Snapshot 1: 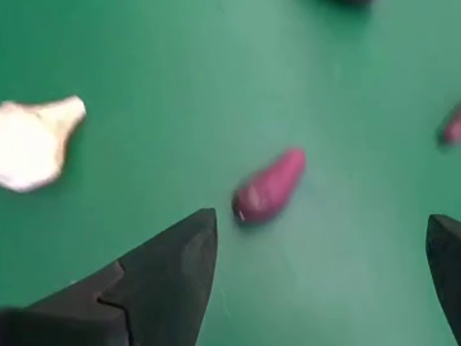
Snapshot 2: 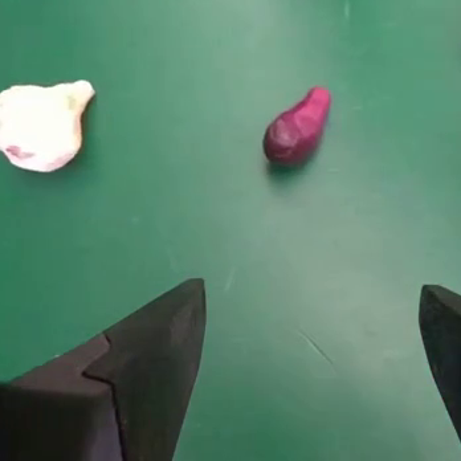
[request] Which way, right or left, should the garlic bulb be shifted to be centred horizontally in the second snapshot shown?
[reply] right
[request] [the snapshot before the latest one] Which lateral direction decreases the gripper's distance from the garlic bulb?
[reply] left
